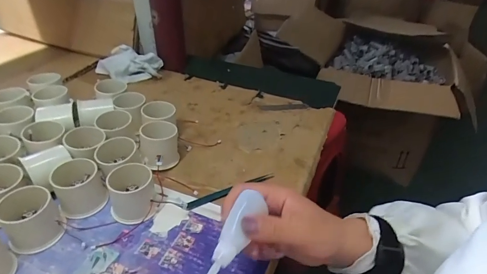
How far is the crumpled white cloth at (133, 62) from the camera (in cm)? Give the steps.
Edges: (101, 59), (160, 77)
Actual size ≈ 13.0 cm
Apparent size = √((160 - 101)² + (77 - 59)²) = 62 px
Focal length ≈ 320 px
Depth = focal length × actual size / apparent size = 320 × 13.0 / 62 = 67.1 cm
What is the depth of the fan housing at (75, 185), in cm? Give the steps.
Edges: (68, 160), (91, 215)
Actual size ≈ 7.1 cm
Apparent size = √((91 - 68)² + (215 - 160)²) = 60 px
Depth = focal length × actual size / apparent size = 320 × 7.1 / 60 = 37.9 cm
